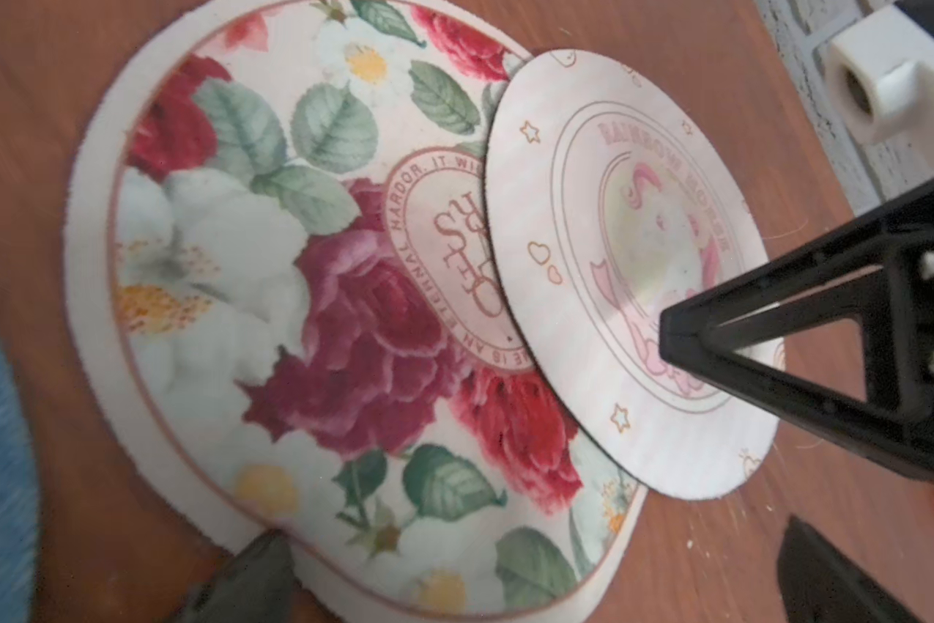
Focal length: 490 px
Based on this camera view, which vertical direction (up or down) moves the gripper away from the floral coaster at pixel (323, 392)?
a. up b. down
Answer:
b
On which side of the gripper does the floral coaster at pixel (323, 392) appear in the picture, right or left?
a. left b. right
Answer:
a
